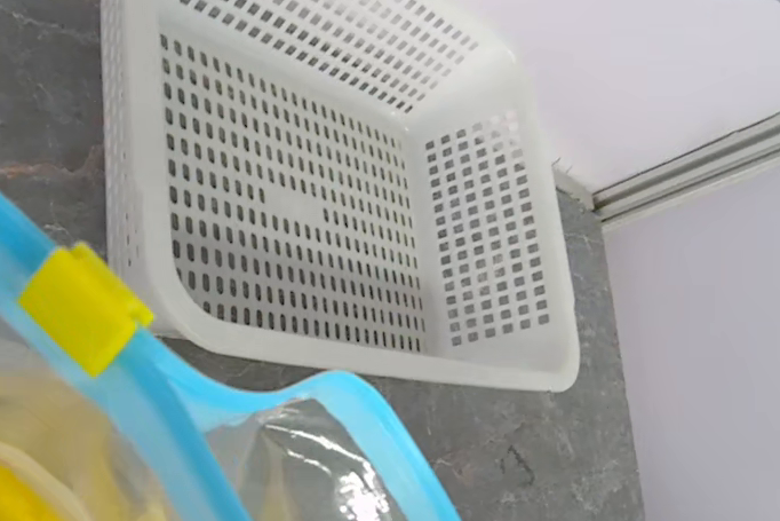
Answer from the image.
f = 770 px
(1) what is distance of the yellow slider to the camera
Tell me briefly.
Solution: Roughly 9.9 centimetres from the viewpoint.
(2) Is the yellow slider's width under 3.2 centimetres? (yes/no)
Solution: Yes.
